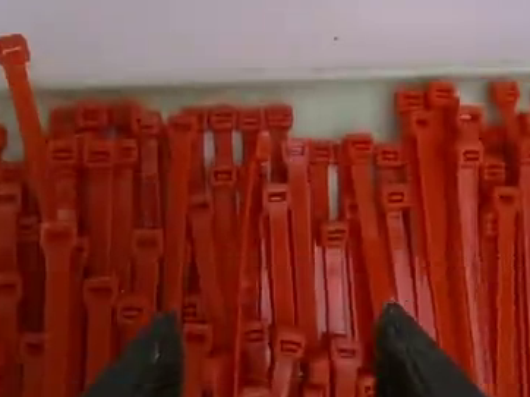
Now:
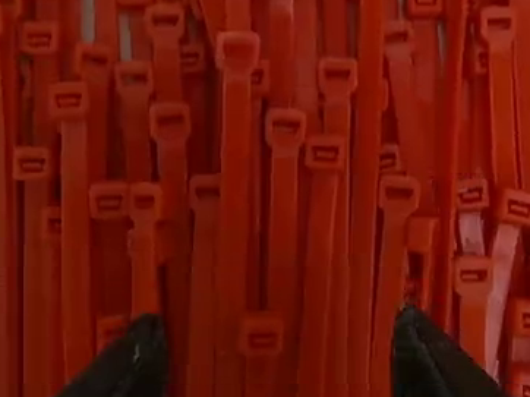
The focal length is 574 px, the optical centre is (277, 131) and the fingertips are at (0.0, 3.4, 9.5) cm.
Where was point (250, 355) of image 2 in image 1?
out of view
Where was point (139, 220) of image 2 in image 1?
out of view
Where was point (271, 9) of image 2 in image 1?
[92, 193]
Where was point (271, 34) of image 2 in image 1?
[91, 214]
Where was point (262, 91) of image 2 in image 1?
[83, 260]
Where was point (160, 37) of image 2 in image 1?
out of view
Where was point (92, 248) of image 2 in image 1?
out of view
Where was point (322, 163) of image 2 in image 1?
[130, 320]
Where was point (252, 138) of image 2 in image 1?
[73, 301]
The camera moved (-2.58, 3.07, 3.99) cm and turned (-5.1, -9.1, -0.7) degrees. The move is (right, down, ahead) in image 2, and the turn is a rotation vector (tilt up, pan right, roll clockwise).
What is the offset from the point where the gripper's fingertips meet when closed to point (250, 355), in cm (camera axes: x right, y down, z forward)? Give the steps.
In image 1: out of view, so can't triangulate
Estimated depth: about 12.2 cm
Right of the camera = (x - centre x) * depth / focal length = (250 - 277) * 12.2 / 574 = -0.6 cm
Down from the camera = (y - centre y) * depth / focal length = (355 - 131) * 12.2 / 574 = 4.8 cm
From the fingertips = (right, down, depth) - fingertips = (-0.6, 4.8, 12.2) - (0.0, 3.4, 9.5) = (-0.6, 1.4, 2.7) cm
Between the fingers? no
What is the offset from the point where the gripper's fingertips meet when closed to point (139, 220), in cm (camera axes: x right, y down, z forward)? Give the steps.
In image 1: out of view, so can't triangulate
Estimated depth: about 12.5 cm
Right of the camera = (x - centre x) * depth / focal length = (139 - 277) * 12.5 / 574 = -3.0 cm
Down from the camera = (y - centre y) * depth / focal length = (220 - 131) * 12.5 / 574 = 1.9 cm
From the fingertips = (right, down, depth) - fingertips = (-3.0, 1.9, 12.5) - (0.0, 3.4, 9.5) = (-3.0, -1.5, 3.0) cm
Between the fingers? no
